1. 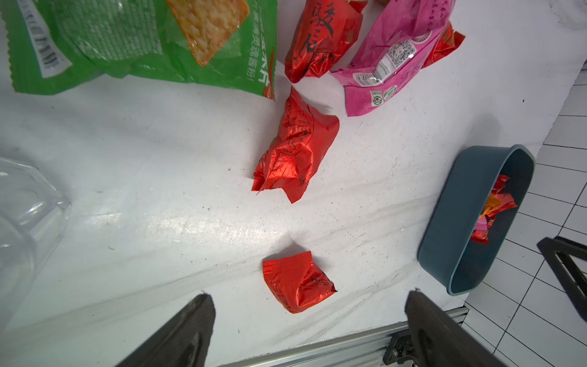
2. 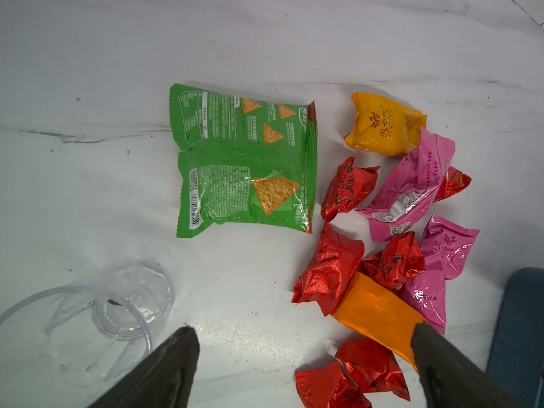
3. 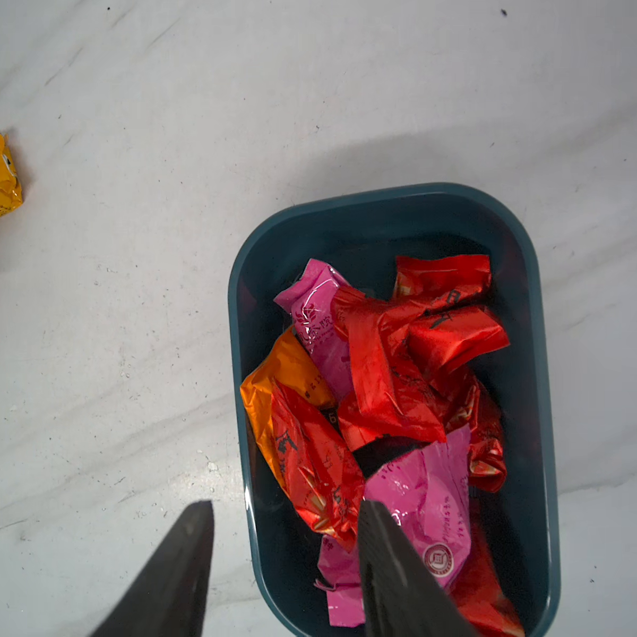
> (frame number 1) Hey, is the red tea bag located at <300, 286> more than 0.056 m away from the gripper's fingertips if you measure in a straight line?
yes
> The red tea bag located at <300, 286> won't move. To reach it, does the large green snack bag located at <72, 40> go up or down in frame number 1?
down
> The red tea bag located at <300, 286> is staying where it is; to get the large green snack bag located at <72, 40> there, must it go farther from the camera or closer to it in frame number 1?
farther
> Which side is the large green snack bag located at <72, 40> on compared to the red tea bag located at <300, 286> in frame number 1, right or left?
left
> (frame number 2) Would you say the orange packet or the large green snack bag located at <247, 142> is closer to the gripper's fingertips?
the large green snack bag
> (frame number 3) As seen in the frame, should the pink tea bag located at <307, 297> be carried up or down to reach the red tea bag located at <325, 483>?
down
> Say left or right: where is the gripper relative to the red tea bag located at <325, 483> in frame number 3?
left
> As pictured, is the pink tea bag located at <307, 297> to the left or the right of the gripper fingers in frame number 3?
right
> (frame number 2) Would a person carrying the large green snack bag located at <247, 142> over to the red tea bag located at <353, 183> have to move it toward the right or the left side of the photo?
right
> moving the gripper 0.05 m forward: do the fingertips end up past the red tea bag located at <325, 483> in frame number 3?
no
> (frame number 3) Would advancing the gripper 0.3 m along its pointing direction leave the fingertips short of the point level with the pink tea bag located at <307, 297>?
no
